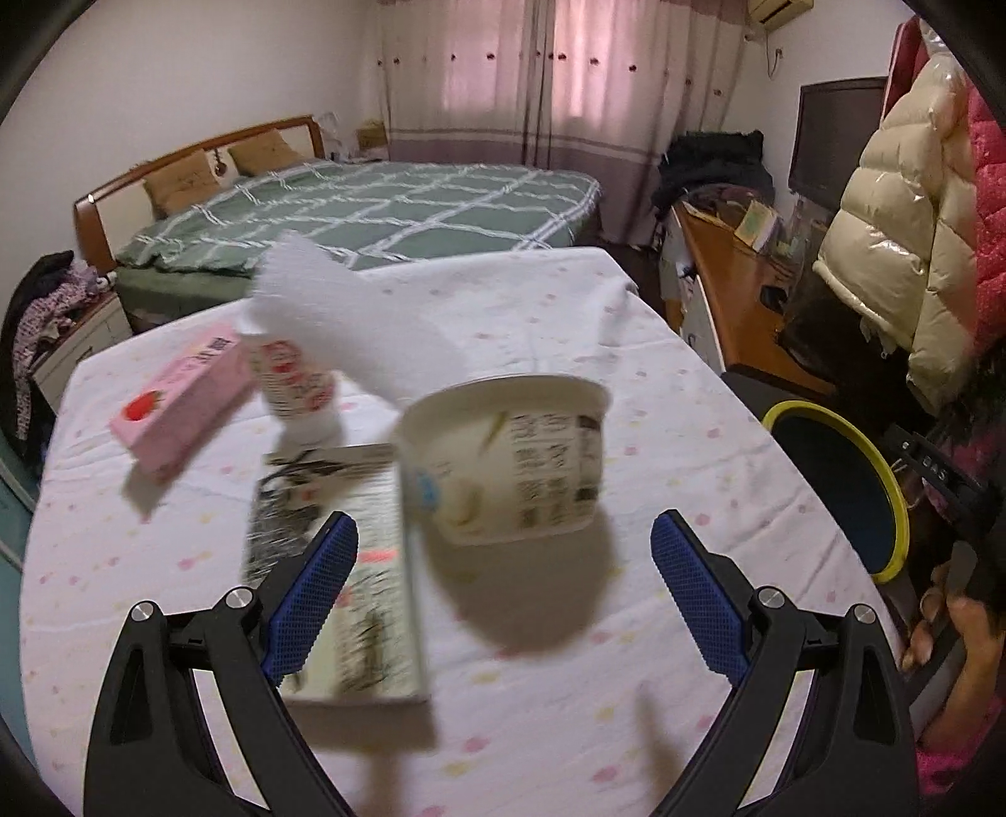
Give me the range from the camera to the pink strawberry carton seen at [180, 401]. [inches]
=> 7.3 in
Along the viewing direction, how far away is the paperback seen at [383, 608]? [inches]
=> 4.9 in
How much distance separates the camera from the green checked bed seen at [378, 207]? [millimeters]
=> 1247 mm
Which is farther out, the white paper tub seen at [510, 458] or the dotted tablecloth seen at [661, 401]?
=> the dotted tablecloth
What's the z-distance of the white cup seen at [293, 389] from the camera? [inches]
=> 7.1 in
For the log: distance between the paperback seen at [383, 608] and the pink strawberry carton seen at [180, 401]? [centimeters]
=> 19.1 cm
